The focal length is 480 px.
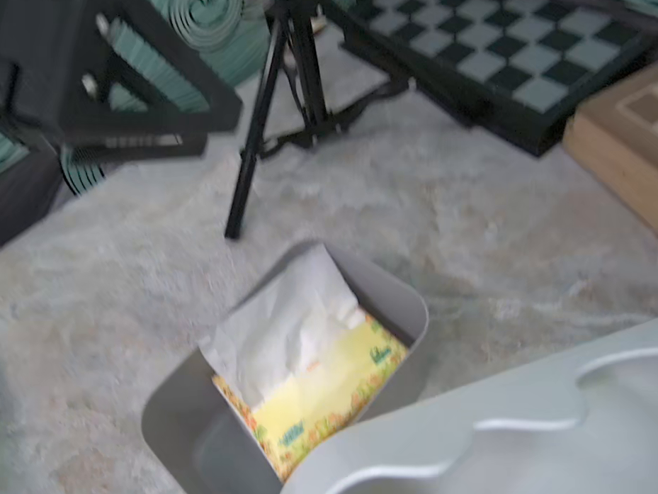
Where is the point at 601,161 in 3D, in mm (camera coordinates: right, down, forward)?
(222, -63, 434)

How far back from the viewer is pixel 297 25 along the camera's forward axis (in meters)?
0.451

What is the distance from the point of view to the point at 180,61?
216 millimetres

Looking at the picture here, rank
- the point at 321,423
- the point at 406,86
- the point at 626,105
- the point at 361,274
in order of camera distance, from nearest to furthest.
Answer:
the point at 321,423 < the point at 361,274 < the point at 626,105 < the point at 406,86

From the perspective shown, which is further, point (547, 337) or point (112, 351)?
point (112, 351)

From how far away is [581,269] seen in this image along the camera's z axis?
39.7 cm

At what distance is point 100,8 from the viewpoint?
0.620ft

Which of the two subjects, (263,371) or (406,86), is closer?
(263,371)

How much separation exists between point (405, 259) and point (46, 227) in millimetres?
419

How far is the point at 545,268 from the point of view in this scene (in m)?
0.402

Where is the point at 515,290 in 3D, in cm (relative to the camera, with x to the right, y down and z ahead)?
(14.3, 3.4, 39.5)

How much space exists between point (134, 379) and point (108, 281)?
0.389ft

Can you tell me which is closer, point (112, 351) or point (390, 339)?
point (390, 339)

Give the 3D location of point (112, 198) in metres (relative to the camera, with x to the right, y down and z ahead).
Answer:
(-0.257, -0.054, 0.543)

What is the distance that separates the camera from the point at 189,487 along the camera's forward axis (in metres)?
0.320

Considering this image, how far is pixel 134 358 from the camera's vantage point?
418 mm

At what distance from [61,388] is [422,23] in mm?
533

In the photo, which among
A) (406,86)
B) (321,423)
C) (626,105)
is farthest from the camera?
(406,86)

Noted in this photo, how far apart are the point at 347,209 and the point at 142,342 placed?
229 mm

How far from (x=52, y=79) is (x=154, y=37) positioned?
0.159 ft

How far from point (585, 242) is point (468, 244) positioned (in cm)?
8.6

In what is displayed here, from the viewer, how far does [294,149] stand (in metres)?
0.527

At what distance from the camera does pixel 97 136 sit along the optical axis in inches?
7.94
